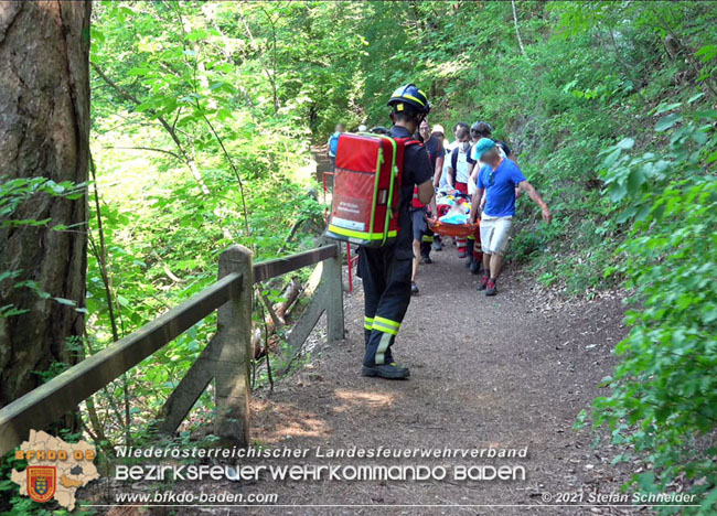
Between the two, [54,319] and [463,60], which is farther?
[463,60]

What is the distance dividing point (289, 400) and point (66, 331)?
223 centimetres

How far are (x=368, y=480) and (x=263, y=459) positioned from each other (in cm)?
69

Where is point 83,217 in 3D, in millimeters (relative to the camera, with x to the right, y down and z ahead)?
(-1567, -229, 3658)

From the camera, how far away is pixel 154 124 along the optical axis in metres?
10.0

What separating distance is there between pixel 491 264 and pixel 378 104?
13192mm

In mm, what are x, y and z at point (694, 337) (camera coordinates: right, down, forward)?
(1262, 300, 2414)

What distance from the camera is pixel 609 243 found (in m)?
8.12

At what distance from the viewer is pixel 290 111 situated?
577 inches

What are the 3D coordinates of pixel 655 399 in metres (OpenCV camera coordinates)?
(1.19, 0.57, 2.57)

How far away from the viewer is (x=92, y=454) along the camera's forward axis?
3074 mm

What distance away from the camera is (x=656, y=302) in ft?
9.34

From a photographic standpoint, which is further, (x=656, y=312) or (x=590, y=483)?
(x=590, y=483)

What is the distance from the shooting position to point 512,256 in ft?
35.7

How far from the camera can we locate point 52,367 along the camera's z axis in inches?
132

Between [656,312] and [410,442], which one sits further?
[410,442]

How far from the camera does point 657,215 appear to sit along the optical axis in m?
2.72

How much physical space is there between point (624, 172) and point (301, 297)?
8516 mm

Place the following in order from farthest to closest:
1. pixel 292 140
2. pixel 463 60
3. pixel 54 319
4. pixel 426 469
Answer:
pixel 463 60 → pixel 292 140 → pixel 426 469 → pixel 54 319

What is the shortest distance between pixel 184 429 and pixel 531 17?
42.0 ft

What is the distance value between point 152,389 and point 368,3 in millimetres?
19654

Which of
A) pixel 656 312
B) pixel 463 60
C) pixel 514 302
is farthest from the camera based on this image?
pixel 463 60

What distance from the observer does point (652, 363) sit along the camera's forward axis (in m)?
2.46
